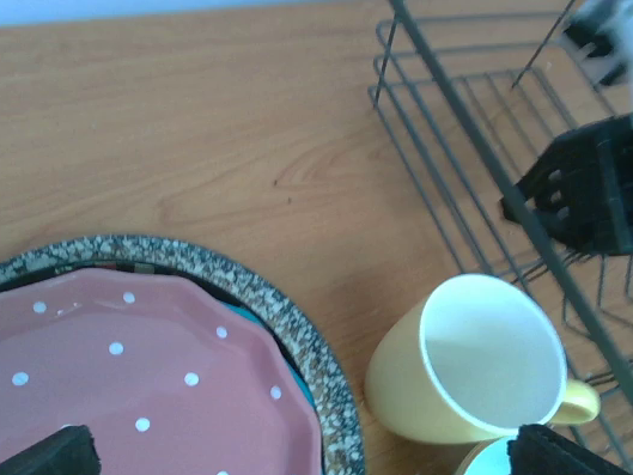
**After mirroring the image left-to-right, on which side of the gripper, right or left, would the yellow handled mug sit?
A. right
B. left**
B

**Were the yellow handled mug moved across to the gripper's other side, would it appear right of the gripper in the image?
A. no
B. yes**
A

